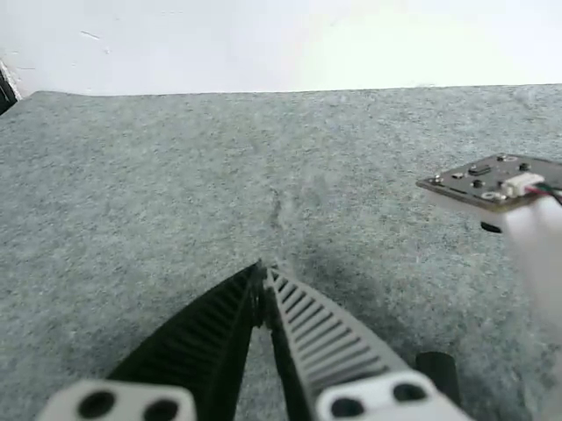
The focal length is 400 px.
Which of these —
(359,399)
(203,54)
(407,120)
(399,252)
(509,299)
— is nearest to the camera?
(359,399)

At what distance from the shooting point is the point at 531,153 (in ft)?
1.032

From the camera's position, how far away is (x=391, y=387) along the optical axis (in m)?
0.075

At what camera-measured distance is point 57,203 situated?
1.104 ft

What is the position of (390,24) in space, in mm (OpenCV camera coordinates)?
(106, -181, 386)

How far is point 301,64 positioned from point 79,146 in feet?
0.808

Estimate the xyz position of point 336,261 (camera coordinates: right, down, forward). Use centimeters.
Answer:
(3.6, 3.3, 25.3)

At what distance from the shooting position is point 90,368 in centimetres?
21.8

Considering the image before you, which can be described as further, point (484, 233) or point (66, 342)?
point (484, 233)

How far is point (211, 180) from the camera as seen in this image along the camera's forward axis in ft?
1.105

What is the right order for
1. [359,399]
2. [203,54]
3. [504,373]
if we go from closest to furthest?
1. [359,399]
2. [504,373]
3. [203,54]

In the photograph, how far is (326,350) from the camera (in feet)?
0.296

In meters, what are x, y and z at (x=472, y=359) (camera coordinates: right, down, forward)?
(0.095, 0.074, 0.197)

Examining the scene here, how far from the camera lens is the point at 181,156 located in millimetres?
371

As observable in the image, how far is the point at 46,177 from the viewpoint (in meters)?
0.369

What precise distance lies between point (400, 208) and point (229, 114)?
0.721ft

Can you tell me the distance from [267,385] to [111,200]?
0.212 metres

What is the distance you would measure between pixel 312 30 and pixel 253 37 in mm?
62

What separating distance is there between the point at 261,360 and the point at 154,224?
143 millimetres

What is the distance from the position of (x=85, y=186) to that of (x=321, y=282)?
0.235 meters

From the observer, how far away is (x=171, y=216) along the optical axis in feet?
1.007

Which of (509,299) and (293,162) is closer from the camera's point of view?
(509,299)

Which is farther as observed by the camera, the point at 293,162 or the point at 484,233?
the point at 293,162
